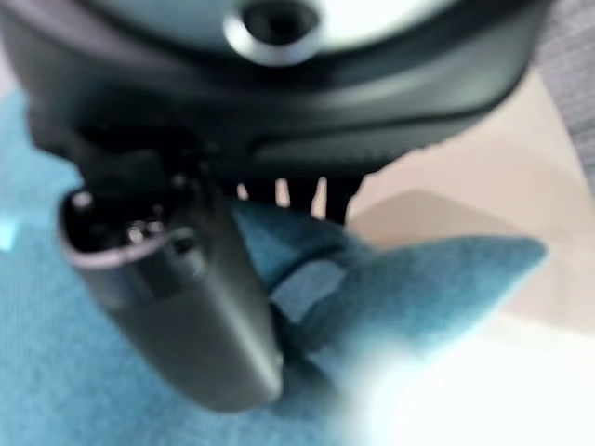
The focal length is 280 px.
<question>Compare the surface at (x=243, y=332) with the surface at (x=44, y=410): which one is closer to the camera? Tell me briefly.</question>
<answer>Should be the surface at (x=243, y=332).</answer>
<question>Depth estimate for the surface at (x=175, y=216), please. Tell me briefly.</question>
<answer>Around 62 mm.</answer>
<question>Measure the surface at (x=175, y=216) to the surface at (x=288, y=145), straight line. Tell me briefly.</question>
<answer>Straight line: 30 mm.</answer>
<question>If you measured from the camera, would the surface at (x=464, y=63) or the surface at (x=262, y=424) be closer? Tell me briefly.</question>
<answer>Looks like the surface at (x=464, y=63).</answer>
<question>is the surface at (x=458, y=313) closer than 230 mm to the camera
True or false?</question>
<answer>True</answer>
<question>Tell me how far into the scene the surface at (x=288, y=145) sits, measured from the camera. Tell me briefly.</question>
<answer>Around 61 mm.</answer>
